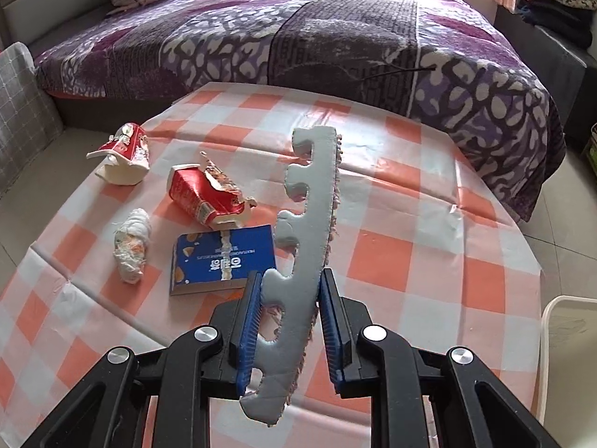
What camera-frame translation would place the crushed red carton at x=202, y=189 exactly where the blue booklet at x=210, y=261 is (left/right, up/down, forward/back)? Answer: 2 centimetres right, 7 centimetres down and 3 centimetres back
Is the crushed red carton at x=202, y=189 narrow enough for gripper fingers that max out at 3.4 centimetres? Answer: no
